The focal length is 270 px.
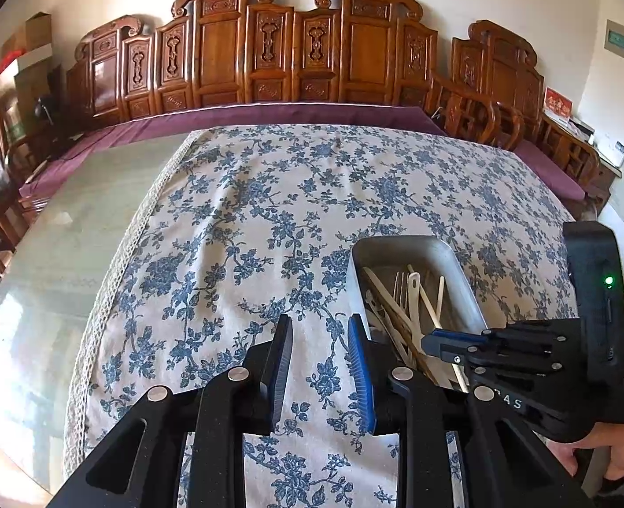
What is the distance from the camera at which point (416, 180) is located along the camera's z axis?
0.482 m

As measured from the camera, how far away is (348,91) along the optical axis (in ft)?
3.673

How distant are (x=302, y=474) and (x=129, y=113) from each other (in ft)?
5.393

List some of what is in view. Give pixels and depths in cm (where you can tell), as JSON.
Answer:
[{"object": "floral tablecloth", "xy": [277, 219], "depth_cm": 38.8}, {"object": "tray", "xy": [403, 244], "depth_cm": 30.3}, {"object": "glass-topped table", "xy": [79, 229]}]

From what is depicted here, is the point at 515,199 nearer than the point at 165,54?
Yes

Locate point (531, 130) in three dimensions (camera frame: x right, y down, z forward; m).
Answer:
(1.355, -0.776, 1.136)

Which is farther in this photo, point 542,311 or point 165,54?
point 165,54

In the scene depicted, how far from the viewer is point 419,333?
0.845 ft

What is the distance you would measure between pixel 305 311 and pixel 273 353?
0.640ft

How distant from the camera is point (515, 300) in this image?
0.299 m

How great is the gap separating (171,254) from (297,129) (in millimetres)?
438

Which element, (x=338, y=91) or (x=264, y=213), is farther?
(x=338, y=91)

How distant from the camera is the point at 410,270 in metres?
0.324

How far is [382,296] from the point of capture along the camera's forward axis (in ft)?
0.947

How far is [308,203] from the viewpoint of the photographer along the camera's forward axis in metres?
0.412

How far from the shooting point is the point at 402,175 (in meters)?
0.489

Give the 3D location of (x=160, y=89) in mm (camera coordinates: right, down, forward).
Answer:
(-781, -839, 1039)

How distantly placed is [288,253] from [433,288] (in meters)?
0.187
